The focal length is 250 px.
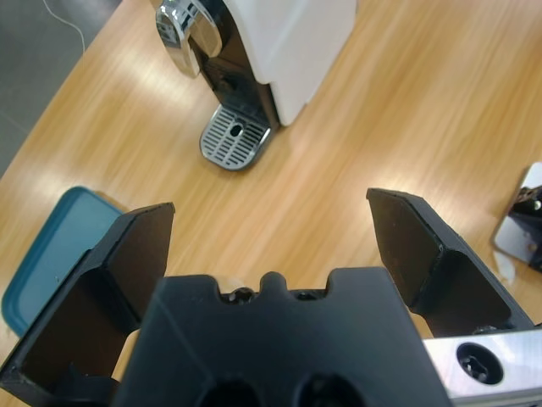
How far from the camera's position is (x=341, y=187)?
0.319 metres

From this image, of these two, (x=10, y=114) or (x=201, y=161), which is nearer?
(x=201, y=161)

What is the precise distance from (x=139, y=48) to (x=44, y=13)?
86.00 inches

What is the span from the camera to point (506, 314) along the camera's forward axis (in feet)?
0.199

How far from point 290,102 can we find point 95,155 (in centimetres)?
32.1

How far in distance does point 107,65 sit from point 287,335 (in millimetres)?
555

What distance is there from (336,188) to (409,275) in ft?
0.781

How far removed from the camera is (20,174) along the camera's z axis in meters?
0.418

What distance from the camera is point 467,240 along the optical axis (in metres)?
0.283

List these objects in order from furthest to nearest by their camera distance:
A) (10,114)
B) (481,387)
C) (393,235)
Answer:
(10,114) → (393,235) → (481,387)

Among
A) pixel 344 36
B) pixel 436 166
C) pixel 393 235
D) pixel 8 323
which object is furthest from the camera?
pixel 8 323

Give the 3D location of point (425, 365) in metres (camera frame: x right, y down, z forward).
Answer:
(0.025, 0.024, 0.042)

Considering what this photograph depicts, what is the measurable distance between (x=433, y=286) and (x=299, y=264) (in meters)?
0.234

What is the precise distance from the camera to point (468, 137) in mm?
302

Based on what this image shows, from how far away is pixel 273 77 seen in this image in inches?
9.55

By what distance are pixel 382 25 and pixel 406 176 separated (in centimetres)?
22.3

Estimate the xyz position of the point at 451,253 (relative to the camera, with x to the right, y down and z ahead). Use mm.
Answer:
(52, 10, 75)

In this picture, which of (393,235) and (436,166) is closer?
(393,235)

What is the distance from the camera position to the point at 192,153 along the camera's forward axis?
1.203 feet

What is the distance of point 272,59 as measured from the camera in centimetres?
22.6

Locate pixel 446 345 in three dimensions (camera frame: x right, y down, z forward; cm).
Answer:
(3.4, 2.5, 5.0)

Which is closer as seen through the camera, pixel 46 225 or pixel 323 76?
pixel 323 76

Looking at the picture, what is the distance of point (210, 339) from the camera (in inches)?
1.84
